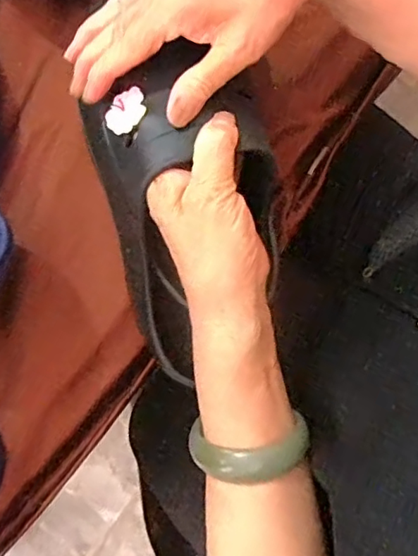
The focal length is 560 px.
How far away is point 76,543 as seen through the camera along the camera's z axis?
0.954 meters

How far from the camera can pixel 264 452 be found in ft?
1.024

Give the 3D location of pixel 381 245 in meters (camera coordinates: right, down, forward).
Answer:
(0.132, -0.029, 0.433)

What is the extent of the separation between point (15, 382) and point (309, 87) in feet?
0.962

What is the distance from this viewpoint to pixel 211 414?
1.041ft

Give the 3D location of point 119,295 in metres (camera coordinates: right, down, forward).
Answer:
(-0.063, 0.009, 0.395)

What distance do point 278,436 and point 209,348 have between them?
0.199ft

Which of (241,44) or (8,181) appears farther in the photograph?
(8,181)

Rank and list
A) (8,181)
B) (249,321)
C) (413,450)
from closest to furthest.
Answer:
1. (413,450)
2. (249,321)
3. (8,181)

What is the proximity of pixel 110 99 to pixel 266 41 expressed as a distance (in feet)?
0.335

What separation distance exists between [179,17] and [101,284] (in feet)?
0.635

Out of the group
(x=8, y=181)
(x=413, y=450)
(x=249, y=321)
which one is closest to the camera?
(x=413, y=450)

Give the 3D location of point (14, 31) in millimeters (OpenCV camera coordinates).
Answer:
(-150, -190, 397)

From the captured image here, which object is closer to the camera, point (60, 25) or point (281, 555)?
point (281, 555)

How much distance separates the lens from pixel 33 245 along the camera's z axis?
38.9cm

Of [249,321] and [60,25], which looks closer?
[249,321]

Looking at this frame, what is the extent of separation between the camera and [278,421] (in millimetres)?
315

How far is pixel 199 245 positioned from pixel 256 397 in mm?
87

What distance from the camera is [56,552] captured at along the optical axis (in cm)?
95.5

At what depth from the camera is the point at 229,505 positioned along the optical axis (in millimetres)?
318

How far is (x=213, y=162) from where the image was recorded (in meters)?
0.280

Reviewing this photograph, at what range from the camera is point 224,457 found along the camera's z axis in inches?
12.46

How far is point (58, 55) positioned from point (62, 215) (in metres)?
0.124
